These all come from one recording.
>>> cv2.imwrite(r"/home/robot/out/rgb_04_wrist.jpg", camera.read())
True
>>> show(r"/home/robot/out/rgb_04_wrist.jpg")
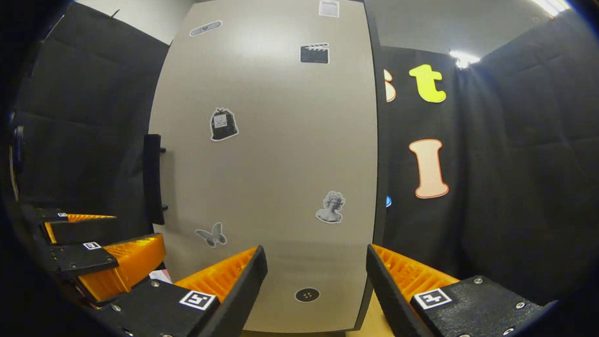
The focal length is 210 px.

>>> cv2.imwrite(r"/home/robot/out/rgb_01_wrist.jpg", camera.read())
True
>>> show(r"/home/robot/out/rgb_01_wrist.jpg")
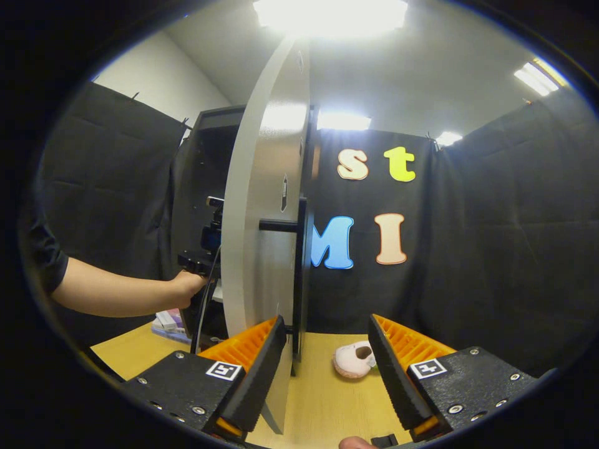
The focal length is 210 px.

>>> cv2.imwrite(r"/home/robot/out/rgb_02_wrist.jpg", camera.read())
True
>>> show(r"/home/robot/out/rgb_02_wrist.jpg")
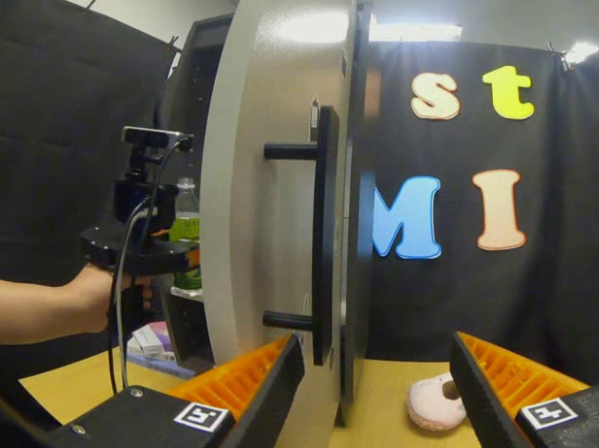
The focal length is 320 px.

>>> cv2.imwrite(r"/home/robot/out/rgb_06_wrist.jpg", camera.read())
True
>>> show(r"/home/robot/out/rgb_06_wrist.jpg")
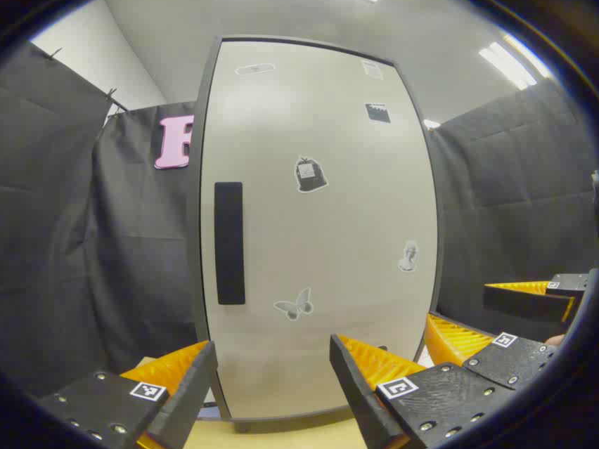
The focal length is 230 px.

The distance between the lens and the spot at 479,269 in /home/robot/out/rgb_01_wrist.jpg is 543 millimeters.
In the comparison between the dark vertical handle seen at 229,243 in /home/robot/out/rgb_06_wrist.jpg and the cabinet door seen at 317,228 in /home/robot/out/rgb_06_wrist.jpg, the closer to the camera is the dark vertical handle.
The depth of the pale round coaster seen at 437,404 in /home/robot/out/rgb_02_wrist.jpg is 458 millimeters.
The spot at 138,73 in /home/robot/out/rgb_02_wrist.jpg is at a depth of 701 millimeters.
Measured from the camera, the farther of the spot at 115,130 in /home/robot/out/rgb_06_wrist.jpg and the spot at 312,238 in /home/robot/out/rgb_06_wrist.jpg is the spot at 115,130 in /home/robot/out/rgb_06_wrist.jpg.
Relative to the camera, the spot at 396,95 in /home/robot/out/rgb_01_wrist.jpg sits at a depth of 1013 millimeters.
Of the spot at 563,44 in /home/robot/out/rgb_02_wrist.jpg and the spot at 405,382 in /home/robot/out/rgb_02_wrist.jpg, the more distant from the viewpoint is the spot at 563,44 in /home/robot/out/rgb_02_wrist.jpg.
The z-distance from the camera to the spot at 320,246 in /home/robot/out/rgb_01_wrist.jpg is 947 millimeters.
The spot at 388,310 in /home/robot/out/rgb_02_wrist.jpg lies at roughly 882 millimeters from the camera.
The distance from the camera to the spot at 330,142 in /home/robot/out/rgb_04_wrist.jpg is 265 millimeters.
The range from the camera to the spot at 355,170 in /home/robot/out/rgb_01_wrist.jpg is 1064 millimeters.
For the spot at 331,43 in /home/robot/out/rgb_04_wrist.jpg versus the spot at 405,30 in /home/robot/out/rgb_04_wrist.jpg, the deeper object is the spot at 405,30 in /home/robot/out/rgb_04_wrist.jpg.
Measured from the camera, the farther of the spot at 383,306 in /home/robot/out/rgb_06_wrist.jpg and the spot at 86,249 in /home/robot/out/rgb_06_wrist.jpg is the spot at 86,249 in /home/robot/out/rgb_06_wrist.jpg.
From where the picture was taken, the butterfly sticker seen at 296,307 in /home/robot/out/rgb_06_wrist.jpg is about 272 millimeters away.
